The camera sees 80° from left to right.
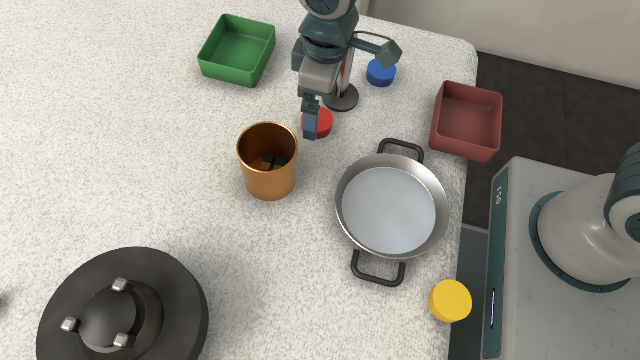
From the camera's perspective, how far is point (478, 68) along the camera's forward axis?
1.750 meters

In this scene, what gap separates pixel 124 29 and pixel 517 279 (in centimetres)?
84.0

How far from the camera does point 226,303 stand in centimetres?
53.7

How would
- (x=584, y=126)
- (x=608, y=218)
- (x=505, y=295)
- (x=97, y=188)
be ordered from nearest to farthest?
(x=608, y=218) → (x=505, y=295) → (x=97, y=188) → (x=584, y=126)

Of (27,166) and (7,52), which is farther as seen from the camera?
(7,52)

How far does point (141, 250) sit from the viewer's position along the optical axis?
49.2 centimetres

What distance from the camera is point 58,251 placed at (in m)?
0.555

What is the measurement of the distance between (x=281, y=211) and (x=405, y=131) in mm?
272

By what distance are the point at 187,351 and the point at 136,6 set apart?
2.307 feet

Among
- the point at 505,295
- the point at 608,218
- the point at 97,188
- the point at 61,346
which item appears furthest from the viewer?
the point at 97,188

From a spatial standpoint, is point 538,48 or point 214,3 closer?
point 214,3

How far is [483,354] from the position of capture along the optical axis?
57.3 cm

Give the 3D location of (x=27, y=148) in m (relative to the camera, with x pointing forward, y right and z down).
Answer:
(0.629, -0.481, -0.052)

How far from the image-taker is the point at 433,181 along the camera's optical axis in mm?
625

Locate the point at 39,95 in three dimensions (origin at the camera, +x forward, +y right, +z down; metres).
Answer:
(0.679, -0.498, -0.150)

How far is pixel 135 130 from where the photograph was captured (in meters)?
0.659

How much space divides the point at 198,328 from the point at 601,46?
1.929 metres

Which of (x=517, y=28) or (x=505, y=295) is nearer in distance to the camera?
(x=505, y=295)

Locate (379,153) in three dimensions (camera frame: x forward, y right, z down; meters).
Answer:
(0.636, 0.099, -0.044)

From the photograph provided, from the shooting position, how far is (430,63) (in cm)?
77.8

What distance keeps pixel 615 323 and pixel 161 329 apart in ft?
2.003

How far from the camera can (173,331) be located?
0.450 m

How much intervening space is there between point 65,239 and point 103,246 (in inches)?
2.27
